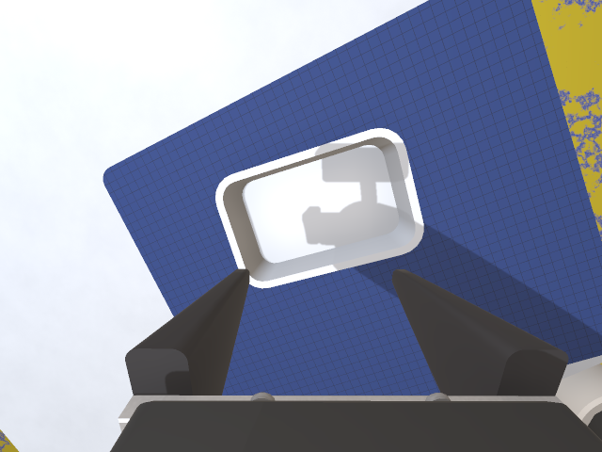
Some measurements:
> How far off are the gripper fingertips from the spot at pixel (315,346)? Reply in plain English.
Distance is 23.5 cm.
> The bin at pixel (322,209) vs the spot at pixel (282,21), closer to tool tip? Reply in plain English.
The closer one is the bin.
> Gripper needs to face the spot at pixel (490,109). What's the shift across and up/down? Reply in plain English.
Needs 17.5 cm to the right and 8.8 cm up to point at the spot at pixel (490,109).
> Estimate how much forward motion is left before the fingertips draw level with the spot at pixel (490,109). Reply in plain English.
17.1 cm along the approach axis.
